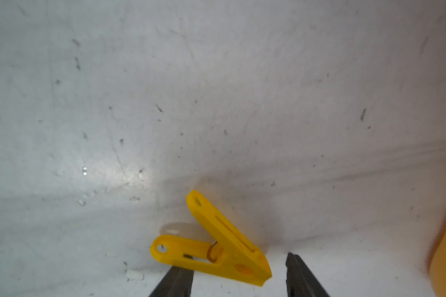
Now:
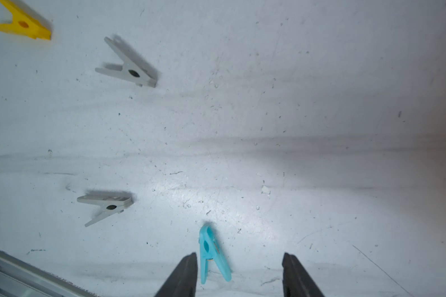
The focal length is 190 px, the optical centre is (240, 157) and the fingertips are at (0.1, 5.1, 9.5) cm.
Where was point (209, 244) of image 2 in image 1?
out of view
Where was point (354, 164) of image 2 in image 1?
[286, 209]
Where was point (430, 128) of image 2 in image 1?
[407, 136]
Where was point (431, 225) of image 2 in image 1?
[387, 264]
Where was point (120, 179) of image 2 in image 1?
out of view
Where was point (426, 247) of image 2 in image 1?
[379, 287]
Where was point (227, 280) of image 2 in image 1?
out of view
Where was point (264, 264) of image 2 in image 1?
out of view
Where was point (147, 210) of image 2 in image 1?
out of view
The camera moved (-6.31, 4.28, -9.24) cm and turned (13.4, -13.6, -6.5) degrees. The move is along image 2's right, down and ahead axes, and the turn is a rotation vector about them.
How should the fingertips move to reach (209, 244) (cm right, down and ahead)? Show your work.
In image 1: out of view, so can't triangulate
Depth ≈ 18.5 cm
Right of the camera ≈ -3.1 cm
Down from the camera ≈ 7.9 cm
From the fingertips = (right, down, depth) − fingertips = (-3.1, 7.9, 18.5) − (0.1, 5.1, 9.5) = (-3.2, 2.8, 9.0) cm
Between the fingers? no
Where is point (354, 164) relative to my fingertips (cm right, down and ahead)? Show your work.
In image 1: (286, 209)
Lens distortion: small
Corrected for the turn = (286, 209) rotated by (-13.4, 13.6, 6.5) degrees = (335, 278)
Disparity in y = 278 − 164 = 114 px
Pixels from centre = 278 − 157 = 121 px
Depth = (focal length × move down − pixels from centre × move ahead) ÷ disparity = (190 × 4.28 − 121 × (-9.24)) ÷ 114 = (813.2 − (-1118.04)) ÷ 114 = 1931.24 ÷ 114 = 16.9 cm
Right of the camera = (x − centre x) × depth ÷ focal length = (354 − 240) × 16.9 ÷ 190 = 10.1 cm
Down from the camera = (y − centre y) × depth ÷ focal length = (164 − 157) × 16.9 ÷ 190 = 0.6 cm
From the fingertips = (right, down, depth) − fingertips = (10.1, 0.6, 16.9) − (0.1, 5.1, 9.5) = (10.0, -4.5, 7.4) cm
Between the fingers? no
